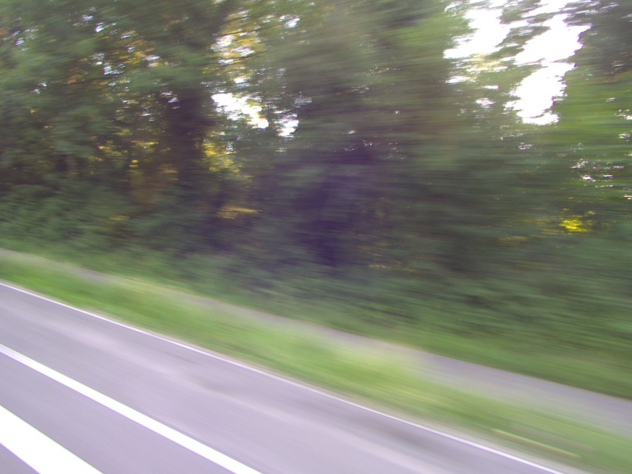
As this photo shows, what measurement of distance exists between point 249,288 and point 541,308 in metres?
7.21

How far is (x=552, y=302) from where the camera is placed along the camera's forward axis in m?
8.52

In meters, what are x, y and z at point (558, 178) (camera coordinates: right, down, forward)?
(4.36, -1.01, 7.54)

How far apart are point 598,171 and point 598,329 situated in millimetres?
2940

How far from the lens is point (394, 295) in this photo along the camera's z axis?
9.33m

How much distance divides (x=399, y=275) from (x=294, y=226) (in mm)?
4285

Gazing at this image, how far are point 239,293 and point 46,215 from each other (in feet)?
39.7

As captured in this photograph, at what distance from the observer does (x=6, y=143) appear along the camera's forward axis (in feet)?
57.6

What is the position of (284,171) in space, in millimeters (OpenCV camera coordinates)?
(-805, -1599, 10180)

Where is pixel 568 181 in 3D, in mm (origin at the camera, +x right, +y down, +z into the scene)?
(4966, -1043, 8269)

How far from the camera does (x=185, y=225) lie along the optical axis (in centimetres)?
1472

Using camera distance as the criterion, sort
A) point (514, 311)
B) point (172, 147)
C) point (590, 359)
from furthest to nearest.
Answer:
point (172, 147)
point (514, 311)
point (590, 359)

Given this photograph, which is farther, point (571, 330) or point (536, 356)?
point (571, 330)

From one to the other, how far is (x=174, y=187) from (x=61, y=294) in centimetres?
798

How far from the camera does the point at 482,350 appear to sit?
25.3ft

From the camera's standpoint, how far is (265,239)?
495 inches

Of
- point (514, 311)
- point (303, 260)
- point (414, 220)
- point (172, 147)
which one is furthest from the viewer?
point (172, 147)

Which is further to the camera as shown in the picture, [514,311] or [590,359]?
[514,311]

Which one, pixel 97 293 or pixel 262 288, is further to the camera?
pixel 262 288

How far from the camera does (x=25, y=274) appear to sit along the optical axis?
29.3ft

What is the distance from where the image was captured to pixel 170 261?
12.8 m

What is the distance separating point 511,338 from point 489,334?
1.46 ft

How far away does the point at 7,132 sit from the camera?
1795cm
